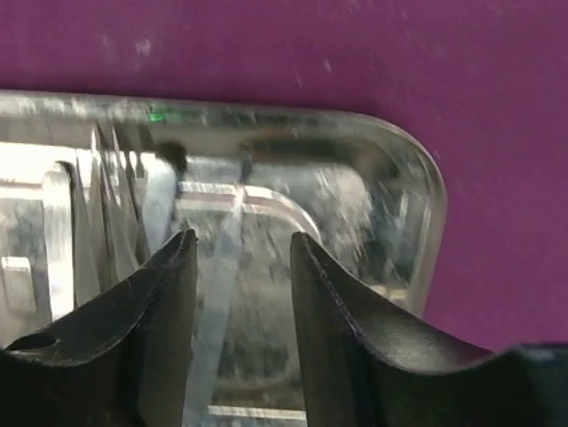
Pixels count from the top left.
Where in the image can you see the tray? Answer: column 410, row 186
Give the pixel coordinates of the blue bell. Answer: blue bell not visible
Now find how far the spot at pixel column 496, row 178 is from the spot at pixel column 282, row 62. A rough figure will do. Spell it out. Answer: eight centimetres
